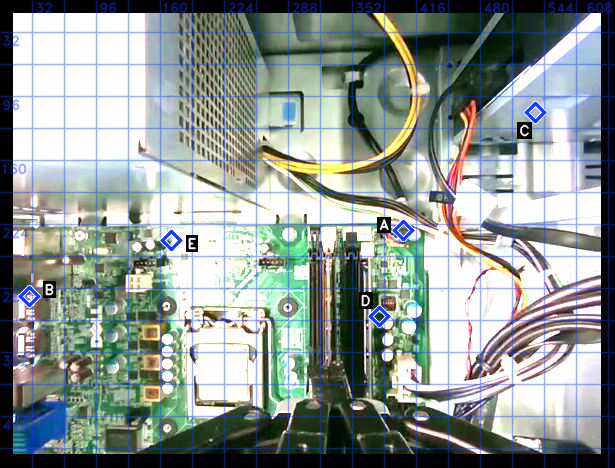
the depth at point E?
0.223 m

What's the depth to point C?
0.162 m

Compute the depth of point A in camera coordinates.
0.209 m

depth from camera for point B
0.224 m

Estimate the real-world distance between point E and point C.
0.204 m

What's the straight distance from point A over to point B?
0.231 m

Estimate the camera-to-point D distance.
0.205 m

